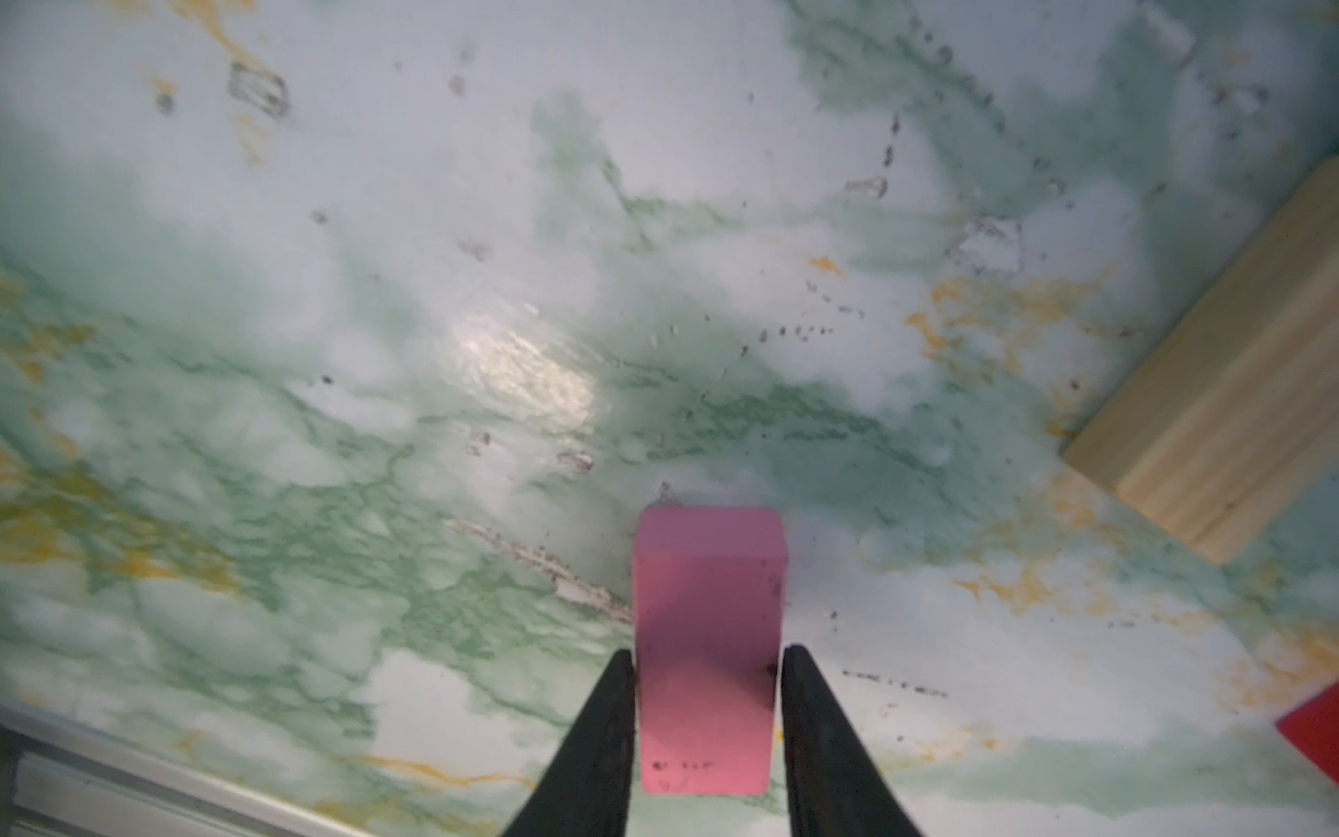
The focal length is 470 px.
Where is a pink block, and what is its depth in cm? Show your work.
Pixel: (708, 556)
Edge pixels: (636, 650), (778, 652)
Size in the image = sqrt((778 - 636)**2 + (652 - 650)**2) = 142 px
Actual size ~ 2.7 cm
Depth = focal length * actual size / size in the image = 470 * 2.7 / 142 = 8.9 cm
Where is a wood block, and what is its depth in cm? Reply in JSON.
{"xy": [1211, 440], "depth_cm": 7.8}
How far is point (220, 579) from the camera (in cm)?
10.5
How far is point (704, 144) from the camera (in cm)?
7.7
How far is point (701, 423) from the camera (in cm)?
9.2
